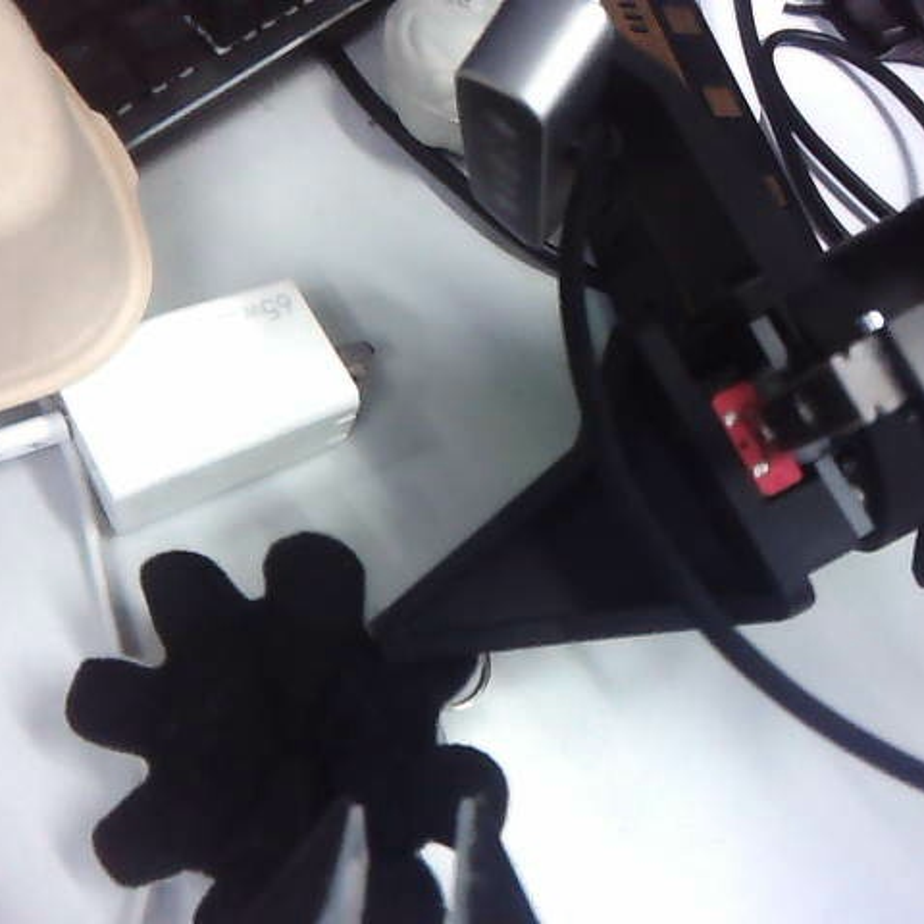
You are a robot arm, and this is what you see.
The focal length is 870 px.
Q1. What's the approach-axis offset to the white plug-in charger block at (233,385) from the fingertips? [centimeters] Round it.
A1. 14 cm

Q2. Is the white plug-in charger block at (233,385) on the gripper's right or left side?
A2. Left

